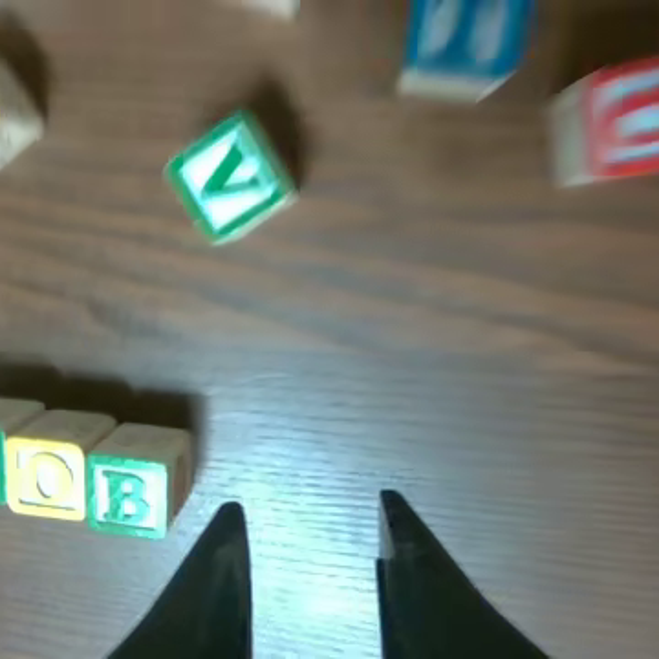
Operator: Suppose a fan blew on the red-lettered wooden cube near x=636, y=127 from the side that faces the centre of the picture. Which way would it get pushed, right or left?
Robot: Right.
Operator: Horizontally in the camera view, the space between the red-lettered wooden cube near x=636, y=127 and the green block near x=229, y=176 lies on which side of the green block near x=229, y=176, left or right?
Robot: Right.
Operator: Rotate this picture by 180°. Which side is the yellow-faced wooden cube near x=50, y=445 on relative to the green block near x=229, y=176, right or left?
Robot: Right.
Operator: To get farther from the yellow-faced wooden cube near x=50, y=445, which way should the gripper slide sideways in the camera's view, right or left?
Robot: Right.
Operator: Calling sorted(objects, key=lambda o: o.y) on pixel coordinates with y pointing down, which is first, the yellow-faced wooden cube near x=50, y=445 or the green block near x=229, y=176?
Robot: The green block.
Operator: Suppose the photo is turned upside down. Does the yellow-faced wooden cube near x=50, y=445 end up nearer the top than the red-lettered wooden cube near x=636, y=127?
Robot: Yes.
